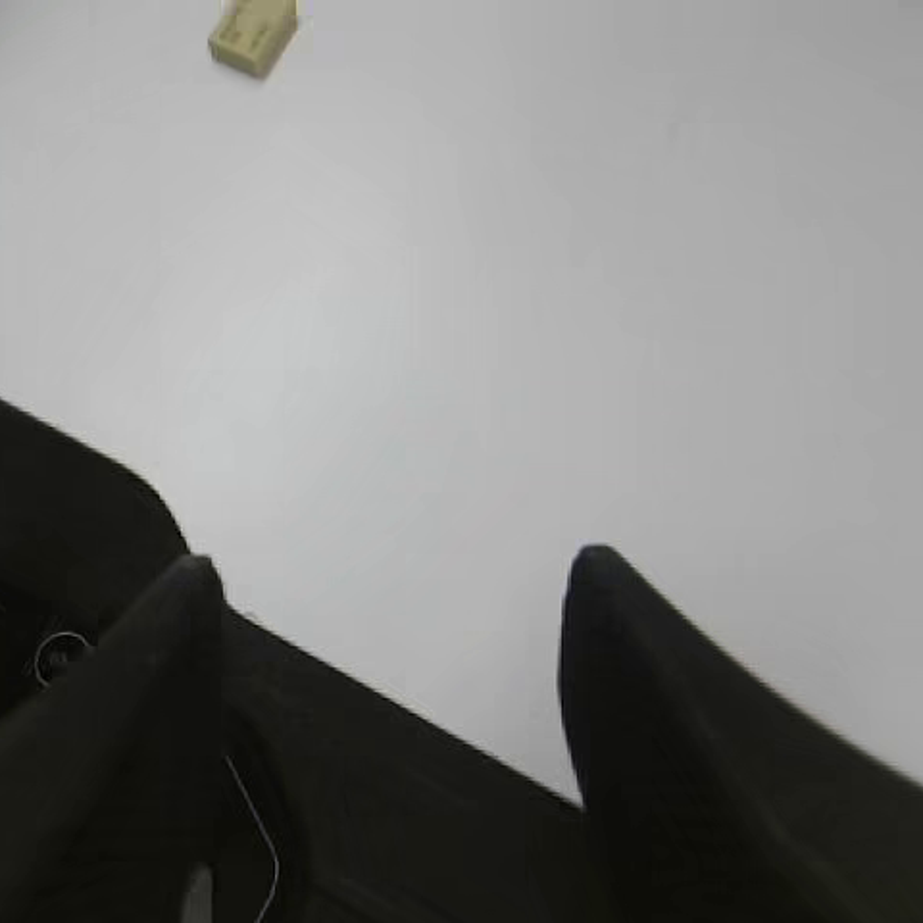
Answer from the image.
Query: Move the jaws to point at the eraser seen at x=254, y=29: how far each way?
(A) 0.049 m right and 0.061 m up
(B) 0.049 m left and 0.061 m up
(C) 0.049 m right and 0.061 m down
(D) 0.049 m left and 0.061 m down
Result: (B)
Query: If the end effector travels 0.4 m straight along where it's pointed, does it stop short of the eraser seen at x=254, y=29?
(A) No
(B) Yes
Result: (A)
